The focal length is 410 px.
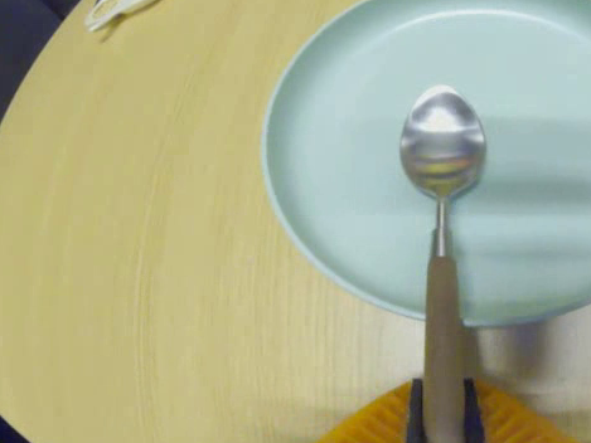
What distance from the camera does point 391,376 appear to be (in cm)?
16.0

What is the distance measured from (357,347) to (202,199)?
0.423 feet

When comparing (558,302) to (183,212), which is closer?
(558,302)

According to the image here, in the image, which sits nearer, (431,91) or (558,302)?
(558,302)

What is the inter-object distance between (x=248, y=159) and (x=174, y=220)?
0.204 ft

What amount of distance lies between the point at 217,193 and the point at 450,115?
136mm

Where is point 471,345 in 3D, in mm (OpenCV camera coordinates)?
(69, 60, 149)

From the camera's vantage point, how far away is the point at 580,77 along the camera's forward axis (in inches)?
6.05

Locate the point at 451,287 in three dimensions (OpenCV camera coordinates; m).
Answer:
(0.054, 0.027, 0.134)

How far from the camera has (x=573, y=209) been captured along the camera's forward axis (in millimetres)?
140

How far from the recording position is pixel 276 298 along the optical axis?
0.20 metres

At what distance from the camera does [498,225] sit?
0.15 m

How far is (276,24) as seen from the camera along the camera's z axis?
26.7 centimetres

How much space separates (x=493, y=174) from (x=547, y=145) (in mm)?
31

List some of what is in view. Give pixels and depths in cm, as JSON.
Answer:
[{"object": "plate", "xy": [483, 145], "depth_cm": 15.9}]

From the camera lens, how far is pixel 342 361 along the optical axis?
171 millimetres

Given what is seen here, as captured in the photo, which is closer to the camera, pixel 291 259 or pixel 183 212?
pixel 291 259

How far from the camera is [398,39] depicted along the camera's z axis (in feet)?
0.67
